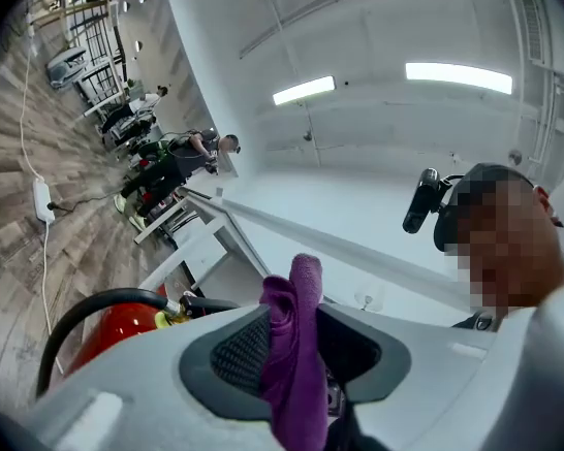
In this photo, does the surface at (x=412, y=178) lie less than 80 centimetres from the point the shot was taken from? No.
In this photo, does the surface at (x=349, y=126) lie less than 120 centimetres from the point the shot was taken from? No.
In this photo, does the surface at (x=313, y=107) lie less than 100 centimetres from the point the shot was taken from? No.
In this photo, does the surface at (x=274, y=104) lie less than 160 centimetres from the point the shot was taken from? No.
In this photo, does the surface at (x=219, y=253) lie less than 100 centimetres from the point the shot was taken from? No.
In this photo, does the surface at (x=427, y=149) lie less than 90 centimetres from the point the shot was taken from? No.
